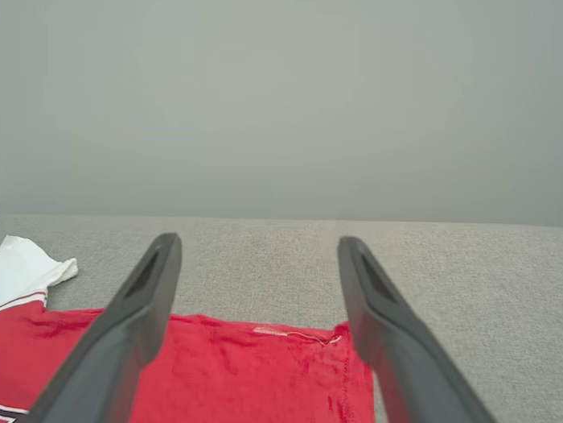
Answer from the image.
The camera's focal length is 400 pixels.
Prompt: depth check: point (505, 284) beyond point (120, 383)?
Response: Yes

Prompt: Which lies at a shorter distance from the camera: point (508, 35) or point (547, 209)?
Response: Point (508, 35)

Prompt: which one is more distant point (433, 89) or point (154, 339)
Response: Point (433, 89)

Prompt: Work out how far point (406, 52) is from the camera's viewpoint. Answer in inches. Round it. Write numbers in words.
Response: Twenty-two inches

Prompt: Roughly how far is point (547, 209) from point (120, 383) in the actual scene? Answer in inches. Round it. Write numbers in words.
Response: Thirty inches

